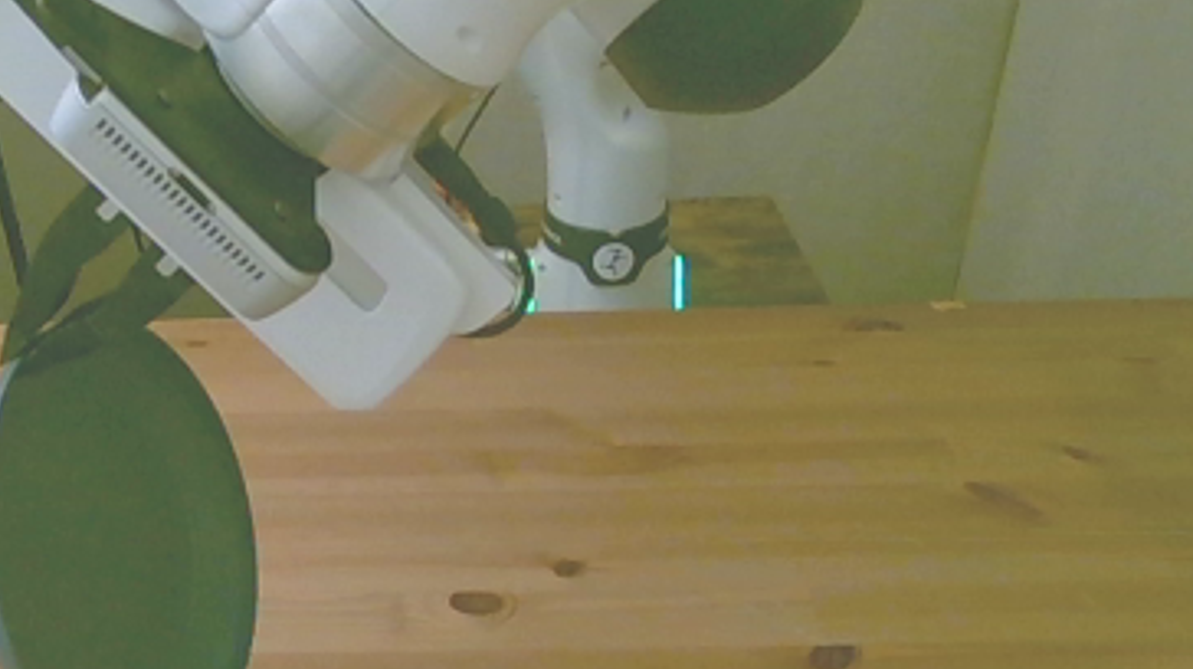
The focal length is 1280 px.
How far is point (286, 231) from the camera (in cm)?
42.6
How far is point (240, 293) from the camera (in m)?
0.443
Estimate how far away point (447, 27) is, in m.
0.356
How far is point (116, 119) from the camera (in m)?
0.417
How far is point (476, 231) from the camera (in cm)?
42.7
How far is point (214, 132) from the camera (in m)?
0.414
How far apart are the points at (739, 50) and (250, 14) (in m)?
0.161
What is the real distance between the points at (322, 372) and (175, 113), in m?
0.102
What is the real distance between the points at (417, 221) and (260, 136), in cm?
5.8
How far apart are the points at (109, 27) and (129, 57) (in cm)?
1.1
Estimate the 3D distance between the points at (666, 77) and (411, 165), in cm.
9.4
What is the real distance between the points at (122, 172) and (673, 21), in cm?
18.8
